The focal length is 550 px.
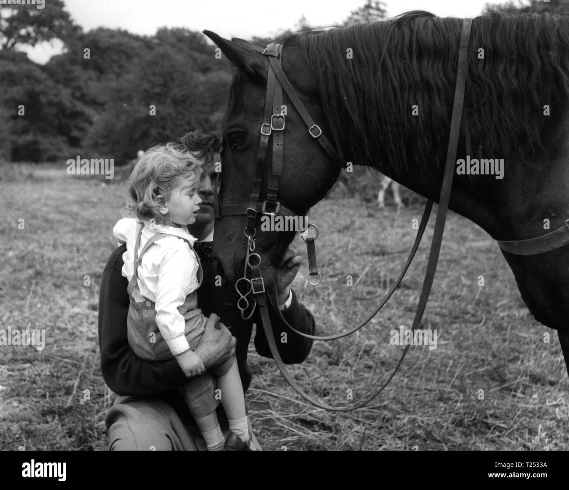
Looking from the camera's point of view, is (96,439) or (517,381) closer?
(96,439)

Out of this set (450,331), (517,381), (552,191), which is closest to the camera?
(552,191)

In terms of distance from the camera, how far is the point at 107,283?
2.06 m

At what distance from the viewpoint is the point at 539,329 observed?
15.9 ft

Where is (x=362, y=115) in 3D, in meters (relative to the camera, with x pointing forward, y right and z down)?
(2.05, 0.29, -0.48)

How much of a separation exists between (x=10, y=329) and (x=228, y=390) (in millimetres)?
2621

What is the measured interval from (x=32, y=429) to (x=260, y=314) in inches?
61.5

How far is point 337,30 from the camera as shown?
6.93 ft

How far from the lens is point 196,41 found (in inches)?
965

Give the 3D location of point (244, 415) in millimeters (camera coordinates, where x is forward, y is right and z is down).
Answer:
(2152, -157, 665)

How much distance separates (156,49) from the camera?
758 inches

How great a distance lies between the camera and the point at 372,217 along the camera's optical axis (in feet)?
33.1

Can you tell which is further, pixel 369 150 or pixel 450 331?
pixel 450 331

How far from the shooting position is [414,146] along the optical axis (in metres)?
2.05

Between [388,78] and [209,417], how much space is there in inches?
55.6

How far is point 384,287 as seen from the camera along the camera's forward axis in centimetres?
569

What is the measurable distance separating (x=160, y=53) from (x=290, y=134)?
18.2 meters

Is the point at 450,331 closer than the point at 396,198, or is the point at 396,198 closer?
the point at 450,331

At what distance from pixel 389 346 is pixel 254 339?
207 cm

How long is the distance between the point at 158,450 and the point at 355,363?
2.19 m

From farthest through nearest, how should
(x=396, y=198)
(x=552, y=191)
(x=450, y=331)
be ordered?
(x=396, y=198) > (x=450, y=331) > (x=552, y=191)

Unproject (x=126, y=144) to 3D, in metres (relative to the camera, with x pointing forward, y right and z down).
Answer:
(19.89, -5.67, -3.60)

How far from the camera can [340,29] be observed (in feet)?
6.98
